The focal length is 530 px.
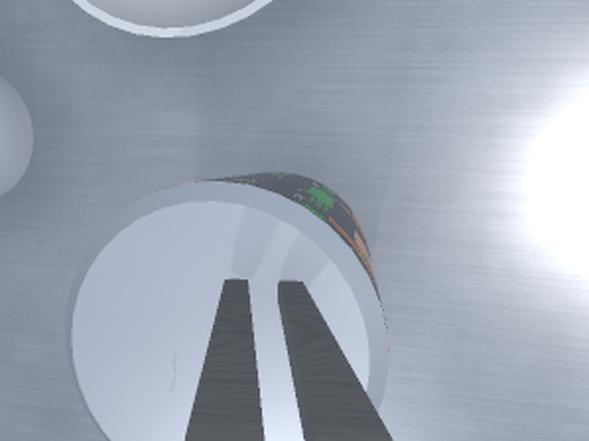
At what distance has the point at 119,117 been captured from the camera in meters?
0.222

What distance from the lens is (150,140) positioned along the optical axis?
0.222m

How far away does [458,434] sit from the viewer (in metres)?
0.223

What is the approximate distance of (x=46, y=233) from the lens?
9.09 inches

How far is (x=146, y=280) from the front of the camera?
0.371 ft

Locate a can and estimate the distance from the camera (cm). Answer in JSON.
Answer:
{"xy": [172, 302], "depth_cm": 11.3}

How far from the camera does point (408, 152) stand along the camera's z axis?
0.213 metres
